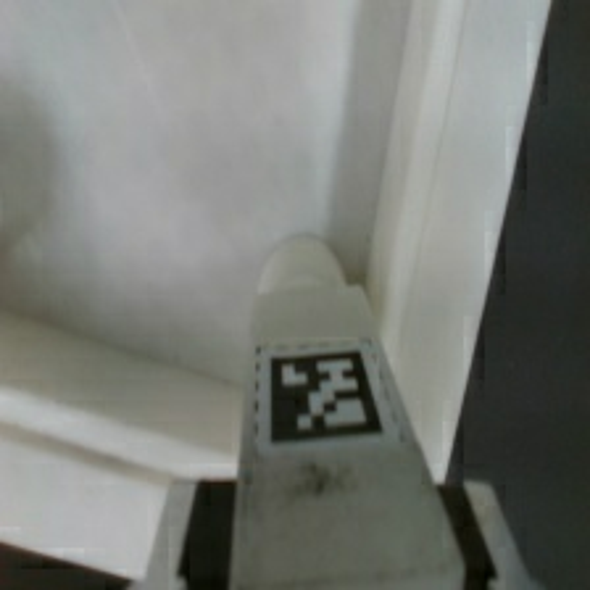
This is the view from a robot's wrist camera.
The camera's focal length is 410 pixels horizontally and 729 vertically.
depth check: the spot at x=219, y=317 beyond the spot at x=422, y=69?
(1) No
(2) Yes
2
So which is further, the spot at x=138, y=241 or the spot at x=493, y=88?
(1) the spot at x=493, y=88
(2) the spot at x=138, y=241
2
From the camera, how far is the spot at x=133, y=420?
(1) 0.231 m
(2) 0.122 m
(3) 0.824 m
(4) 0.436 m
2
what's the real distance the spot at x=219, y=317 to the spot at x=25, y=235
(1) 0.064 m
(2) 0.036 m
1
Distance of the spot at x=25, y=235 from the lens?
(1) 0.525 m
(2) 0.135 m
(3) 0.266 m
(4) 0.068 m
2
